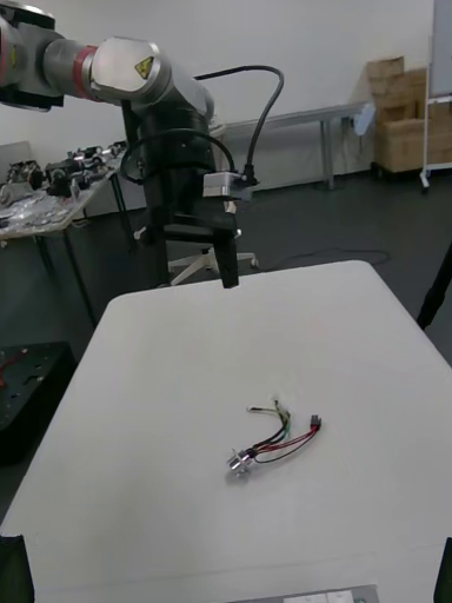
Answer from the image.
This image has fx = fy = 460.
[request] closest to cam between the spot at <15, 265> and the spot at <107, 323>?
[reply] spot at <107, 323>
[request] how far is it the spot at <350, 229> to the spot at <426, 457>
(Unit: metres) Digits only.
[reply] 3.48
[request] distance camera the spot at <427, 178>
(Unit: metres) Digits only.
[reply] 4.80
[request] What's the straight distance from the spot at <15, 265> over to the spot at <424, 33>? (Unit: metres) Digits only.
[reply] 4.64
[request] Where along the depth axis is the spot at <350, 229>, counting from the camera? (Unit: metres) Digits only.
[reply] 3.92
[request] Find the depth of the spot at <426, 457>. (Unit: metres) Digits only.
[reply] 0.63
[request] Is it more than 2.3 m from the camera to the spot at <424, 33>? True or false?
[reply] true
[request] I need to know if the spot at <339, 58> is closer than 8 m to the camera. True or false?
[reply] true
